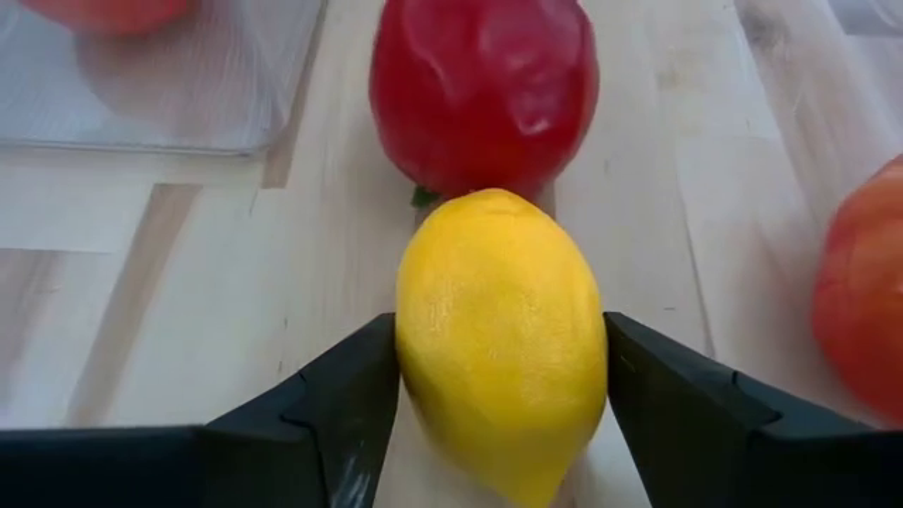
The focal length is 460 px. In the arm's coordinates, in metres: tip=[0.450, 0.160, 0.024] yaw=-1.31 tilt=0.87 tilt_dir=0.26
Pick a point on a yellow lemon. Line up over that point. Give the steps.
Yellow lemon: pixel (500, 329)
Where the gripper would land: (503, 338)
Gap right in the picture ≈ -0.003 m
Gap up in the picture ≈ -0.007 m
Picture right, in the arm's axes = (cos(yaw), sin(yaw)) = (cos(-1.31), sin(-1.31)) = (0.258, -0.966)
Picture up, in the arm's axes = (-sin(yaw), cos(yaw)) = (0.966, 0.258)
Move = gap right × picture right + gap up × picture up = -0.003 × (0.258, -0.966) + (-0.007) × (0.966, 0.258) = (-0.008, 0.001) m
New position = tip + move = (0.450, 0.160) + (-0.008, 0.001) = (0.442, 0.161) m
Length of the move = √((-0.008)² + 0.001²) = 0.008 m
Lined up already (within 0.02 m)? 0.008 < 0.02, so yes
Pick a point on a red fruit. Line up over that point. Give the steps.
Red fruit: pixel (484, 71)
Where the gripper would land: (503, 338)
Gap right in the picture ≈ -0.005 m
Gap up in the picture ≈ 0.059 m
Picture right, in the arm's axes = (cos(yaw), sin(yaw)) = (cos(-1.31), sin(-1.31)) = (0.258, -0.966)
Picture up, in the arm's axes = (-sin(yaw), cos(yaw)) = (0.966, 0.258)
Move = gap right × picture right + gap up × picture up = -0.005 × (0.258, -0.966) + 0.059 × (0.966, 0.258) = (0.056, 0.020) m
New position = tip + move = (0.450, 0.160) + (0.056, 0.020) = (0.506, 0.180) m
Length of the move = √(0.056² + 0.020²) = 0.059 m
Lined up already (within 0.02 m)? 0.059 ≥ 0.02, so no
